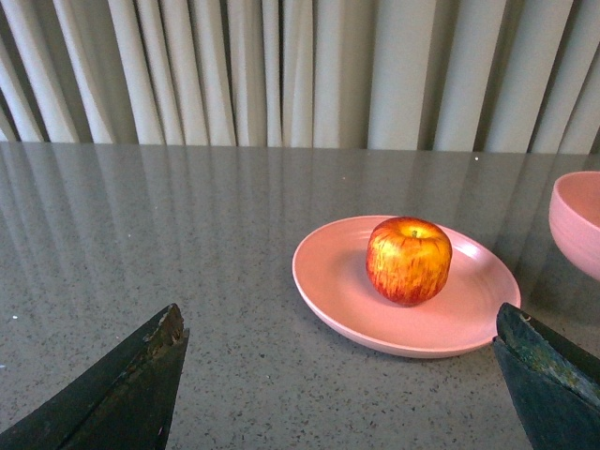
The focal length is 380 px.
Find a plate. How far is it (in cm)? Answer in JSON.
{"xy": [328, 272], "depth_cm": 36.0}
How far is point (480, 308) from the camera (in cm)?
31.5
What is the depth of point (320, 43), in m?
0.628
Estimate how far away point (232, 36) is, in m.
0.622
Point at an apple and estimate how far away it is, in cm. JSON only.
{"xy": [410, 260], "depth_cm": 28.9}
